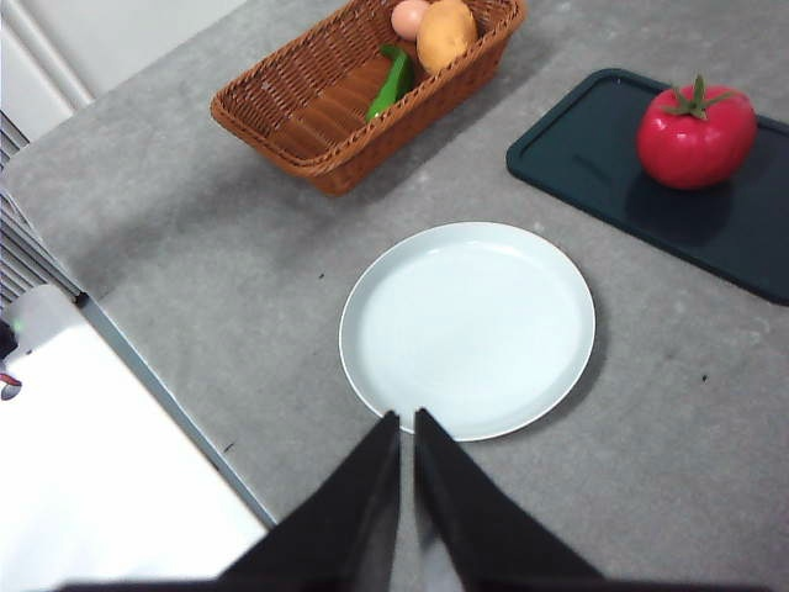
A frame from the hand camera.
Is the tomato located at (697, 130) narrower than a width of 170 millimeters?
Answer:
Yes
Which way does the tomato located at (697, 130) have to go in the picture to reach the white plate located at (466, 326)? Up or down?
Answer:
down
Does the white plate located at (466, 326) come in narrower than 100 millimeters?
Answer:
No
In the wrist camera image, does the green vegetable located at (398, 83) need to be moved right or left to be at the tomato located at (697, 130)?
Answer:
right
what move in the camera's directions, left/right, up/down and forward/back, gets the white plate located at (466, 326) to where the green vegetable located at (398, 83) is? Report lengths in mm. Roughly is fine. Count right and down and forward as positive.
Answer:
[-52, -231, +132]
With the dark tray located at (576, 154) as reference, answer right or left: where is the tomato located at (697, 130) in the image?
Answer:
right
Direction in the image for moving the dark tray located at (576, 154) to the white plate located at (466, 326)? Answer up or down.
Answer:
down
